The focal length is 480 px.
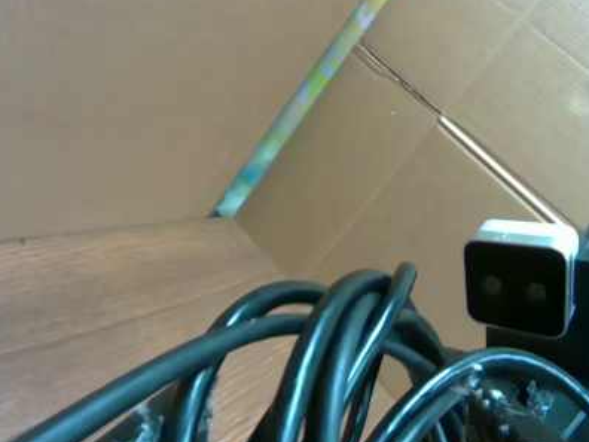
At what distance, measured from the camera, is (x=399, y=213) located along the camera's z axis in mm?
859

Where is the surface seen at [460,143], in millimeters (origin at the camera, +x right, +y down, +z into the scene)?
(279, -130, 789)

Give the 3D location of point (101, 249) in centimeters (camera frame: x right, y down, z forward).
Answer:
(-29.1, 4.4, 76.9)

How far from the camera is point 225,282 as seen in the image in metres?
0.88

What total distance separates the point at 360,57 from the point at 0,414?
0.74 meters

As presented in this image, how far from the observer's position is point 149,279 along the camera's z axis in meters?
0.78

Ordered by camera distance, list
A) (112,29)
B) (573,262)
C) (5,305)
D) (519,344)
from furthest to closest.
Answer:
1. (5,305)
2. (112,29)
3. (519,344)
4. (573,262)

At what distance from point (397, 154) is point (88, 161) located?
492 mm

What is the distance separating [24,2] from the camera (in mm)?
480

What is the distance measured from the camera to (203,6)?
613 mm

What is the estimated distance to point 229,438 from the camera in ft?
2.07

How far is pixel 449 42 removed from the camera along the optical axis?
0.79 m

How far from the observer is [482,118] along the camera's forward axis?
766 millimetres

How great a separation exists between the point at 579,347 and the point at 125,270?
687 millimetres

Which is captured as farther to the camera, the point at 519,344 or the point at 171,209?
the point at 171,209

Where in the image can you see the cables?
(344, 363)

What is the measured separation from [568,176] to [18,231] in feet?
2.60

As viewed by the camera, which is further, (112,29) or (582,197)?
(582,197)
